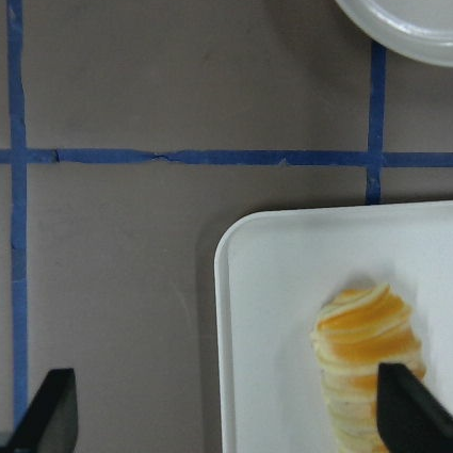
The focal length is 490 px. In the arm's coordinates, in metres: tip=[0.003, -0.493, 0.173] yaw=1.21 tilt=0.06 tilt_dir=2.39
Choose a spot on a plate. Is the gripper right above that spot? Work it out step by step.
Plate: pixel (451, 256)
Going straight down, the gripper lands at: (199, 274)
Offset right in the picture ≈ 0.174 m
Offset up in the picture ≈ 0.009 m
Picture right, in the arm's axes = (cos(yaw), sin(yaw)) = (cos(1.21), sin(1.21)) = (0.353, 0.936)
Picture up, in the arm's axes = (-sin(yaw), cos(yaw)) = (-0.936, 0.353)
Move = offset right * picture right + offset up * picture up = 0.174 * (0.353, 0.936) + 0.009 * (-0.936, 0.353) = (0.053, 0.166) m
Target = tip + move = (0.003, -0.493) + (0.053, 0.166) = (0.056, -0.327) m
Length of the move = sqrt(0.053^2 + 0.166^2) = 0.174 m
Lined up (within 0.02 m)? 0.174 >= 0.02, so no
